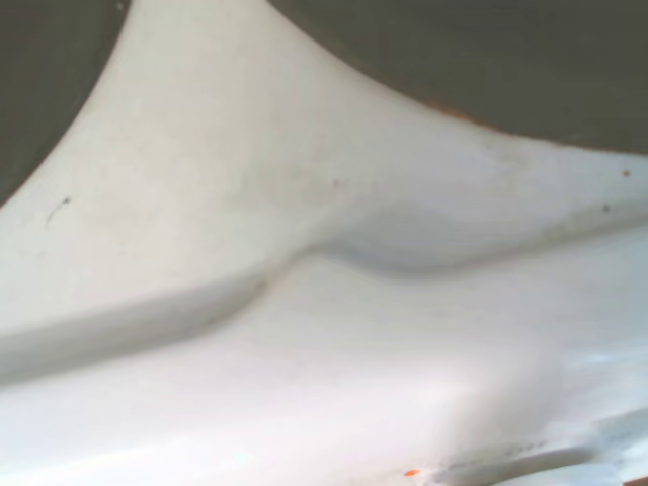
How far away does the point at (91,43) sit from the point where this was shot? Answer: around 13.2 centimeters
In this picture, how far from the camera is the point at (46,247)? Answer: around 12.8 centimeters
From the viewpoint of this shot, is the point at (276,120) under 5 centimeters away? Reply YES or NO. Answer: NO
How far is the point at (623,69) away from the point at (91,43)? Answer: around 11.1 centimeters
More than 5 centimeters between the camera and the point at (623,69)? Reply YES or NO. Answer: YES
